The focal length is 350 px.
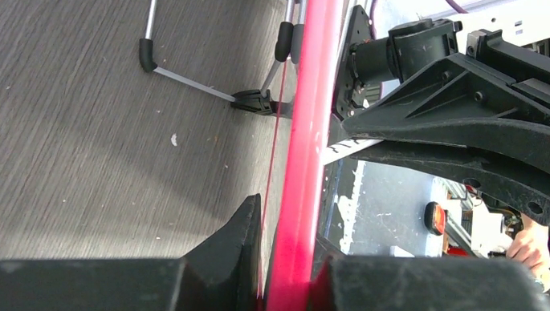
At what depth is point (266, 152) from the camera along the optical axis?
38.5 cm

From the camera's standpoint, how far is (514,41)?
0.421 meters

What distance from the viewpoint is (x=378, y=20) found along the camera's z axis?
0.622 meters

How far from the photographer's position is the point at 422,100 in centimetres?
21.8

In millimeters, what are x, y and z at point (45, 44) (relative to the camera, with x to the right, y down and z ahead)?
(-150, -73, 225)

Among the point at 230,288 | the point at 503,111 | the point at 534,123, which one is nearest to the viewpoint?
the point at 230,288

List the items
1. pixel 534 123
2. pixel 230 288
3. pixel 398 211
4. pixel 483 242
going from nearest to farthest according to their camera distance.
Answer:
pixel 230 288, pixel 534 123, pixel 398 211, pixel 483 242

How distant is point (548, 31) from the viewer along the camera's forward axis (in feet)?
1.331

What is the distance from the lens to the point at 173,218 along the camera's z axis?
291mm

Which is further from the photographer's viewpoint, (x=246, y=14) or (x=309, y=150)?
(x=246, y=14)

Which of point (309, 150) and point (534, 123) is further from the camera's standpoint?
point (534, 123)

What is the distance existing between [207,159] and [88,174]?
0.347 ft

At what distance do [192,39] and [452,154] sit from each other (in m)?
0.235

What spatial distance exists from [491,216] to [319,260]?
1.124 m

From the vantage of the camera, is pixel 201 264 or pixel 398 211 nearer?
pixel 201 264

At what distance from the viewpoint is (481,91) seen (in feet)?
0.639

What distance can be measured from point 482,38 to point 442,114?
50mm

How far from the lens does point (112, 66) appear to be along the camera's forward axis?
0.846 ft

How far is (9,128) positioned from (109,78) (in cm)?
7.4

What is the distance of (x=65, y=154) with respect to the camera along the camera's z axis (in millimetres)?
231

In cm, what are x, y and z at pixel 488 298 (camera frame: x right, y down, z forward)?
(2.0, 1.3, 3.2)

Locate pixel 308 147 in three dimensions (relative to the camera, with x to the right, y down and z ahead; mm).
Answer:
(7, -1, 68)

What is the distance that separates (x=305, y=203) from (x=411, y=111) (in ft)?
0.548
